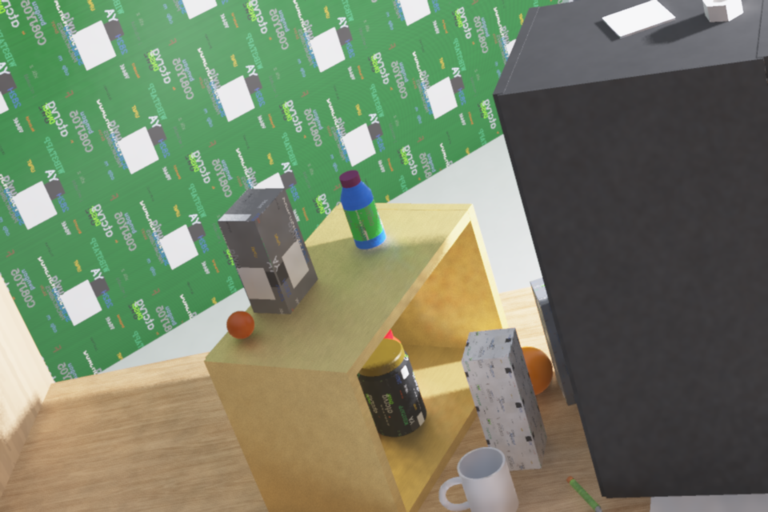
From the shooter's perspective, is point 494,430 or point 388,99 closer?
point 494,430

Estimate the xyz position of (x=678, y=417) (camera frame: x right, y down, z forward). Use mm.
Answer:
(379, 207, 1823)

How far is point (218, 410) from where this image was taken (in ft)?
7.822

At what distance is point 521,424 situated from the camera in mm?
1988

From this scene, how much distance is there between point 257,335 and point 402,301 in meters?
0.212

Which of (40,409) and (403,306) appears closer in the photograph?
(403,306)

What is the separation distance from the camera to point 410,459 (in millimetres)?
2100

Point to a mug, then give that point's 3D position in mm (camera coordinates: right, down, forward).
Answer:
[482, 483], at (134, 309, 1921)

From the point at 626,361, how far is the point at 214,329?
8.192 ft

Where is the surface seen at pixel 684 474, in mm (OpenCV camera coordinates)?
(398, 290, 1875)

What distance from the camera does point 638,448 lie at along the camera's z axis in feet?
6.135

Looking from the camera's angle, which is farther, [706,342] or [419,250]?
[419,250]

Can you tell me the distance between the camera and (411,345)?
2354 mm

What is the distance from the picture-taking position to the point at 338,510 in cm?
203.8

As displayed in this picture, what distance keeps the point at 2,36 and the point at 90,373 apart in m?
1.017

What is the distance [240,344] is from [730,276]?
2.275 feet

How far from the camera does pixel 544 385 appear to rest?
2146mm

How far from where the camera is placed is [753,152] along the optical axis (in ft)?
5.196
